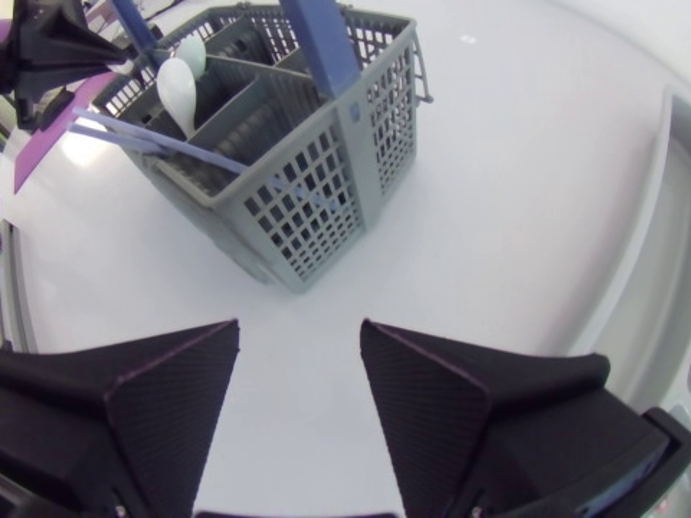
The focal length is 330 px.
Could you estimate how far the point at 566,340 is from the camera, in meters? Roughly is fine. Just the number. 0.17
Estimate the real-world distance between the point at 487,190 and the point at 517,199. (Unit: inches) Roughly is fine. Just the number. 1
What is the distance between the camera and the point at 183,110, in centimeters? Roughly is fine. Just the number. 16
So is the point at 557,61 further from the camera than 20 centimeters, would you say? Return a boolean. True
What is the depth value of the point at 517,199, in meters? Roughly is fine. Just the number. 0.22
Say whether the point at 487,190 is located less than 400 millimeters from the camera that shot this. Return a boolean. True
